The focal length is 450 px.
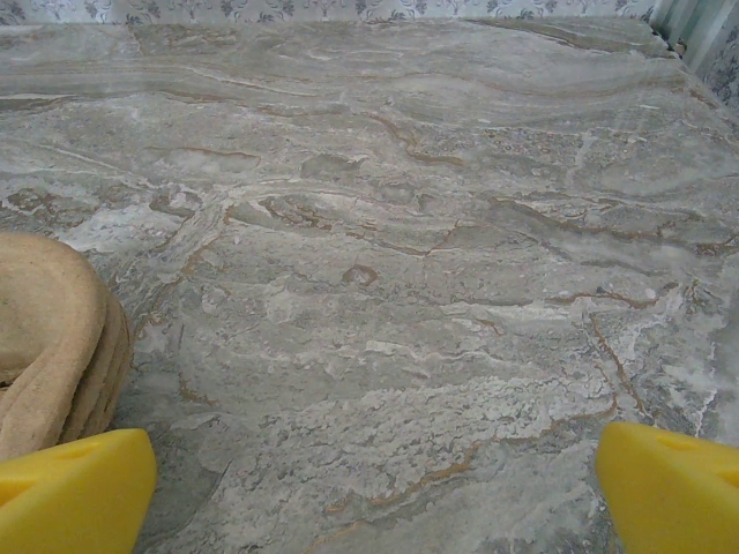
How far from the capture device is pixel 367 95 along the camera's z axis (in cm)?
29.1

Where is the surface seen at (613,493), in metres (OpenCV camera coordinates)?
(0.048, 0.043, 0.089)

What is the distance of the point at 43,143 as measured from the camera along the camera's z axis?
0.848ft

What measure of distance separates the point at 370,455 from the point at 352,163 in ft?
0.51

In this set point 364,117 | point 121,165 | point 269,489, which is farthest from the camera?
point 364,117

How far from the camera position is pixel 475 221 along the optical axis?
219 millimetres

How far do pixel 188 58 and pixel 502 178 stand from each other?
0.24 m

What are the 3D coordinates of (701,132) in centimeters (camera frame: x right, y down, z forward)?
(19.7, -8.7, 26.7)

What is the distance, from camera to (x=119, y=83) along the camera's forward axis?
0.987ft

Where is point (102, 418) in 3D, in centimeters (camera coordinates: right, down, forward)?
(-7.1, 3.7, 11.7)

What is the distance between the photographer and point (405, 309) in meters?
0.19

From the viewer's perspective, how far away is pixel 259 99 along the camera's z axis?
28.8 centimetres

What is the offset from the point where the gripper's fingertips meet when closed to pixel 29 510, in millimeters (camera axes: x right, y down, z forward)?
(-49, -3, -30)

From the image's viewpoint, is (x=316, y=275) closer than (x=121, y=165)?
Yes

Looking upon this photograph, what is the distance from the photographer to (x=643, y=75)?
309 millimetres

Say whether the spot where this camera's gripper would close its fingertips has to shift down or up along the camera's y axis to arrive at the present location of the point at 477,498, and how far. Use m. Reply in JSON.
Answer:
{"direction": "down", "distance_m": 0.034}

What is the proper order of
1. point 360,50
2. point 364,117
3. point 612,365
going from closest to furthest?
1. point 612,365
2. point 364,117
3. point 360,50

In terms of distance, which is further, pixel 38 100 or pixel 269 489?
pixel 38 100

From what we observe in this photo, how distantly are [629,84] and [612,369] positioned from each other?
22.7 cm

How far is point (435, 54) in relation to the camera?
32.6cm

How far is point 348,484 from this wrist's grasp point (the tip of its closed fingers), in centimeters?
6.0

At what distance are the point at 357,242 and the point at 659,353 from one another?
0.433ft

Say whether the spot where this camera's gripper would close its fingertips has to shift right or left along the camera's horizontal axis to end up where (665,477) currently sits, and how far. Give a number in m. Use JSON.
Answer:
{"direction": "right", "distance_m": 0.048}

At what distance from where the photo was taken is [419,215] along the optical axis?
0.22 meters

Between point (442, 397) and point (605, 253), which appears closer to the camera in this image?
point (442, 397)

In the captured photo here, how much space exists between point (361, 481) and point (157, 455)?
69 mm

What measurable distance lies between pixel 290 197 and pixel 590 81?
225mm
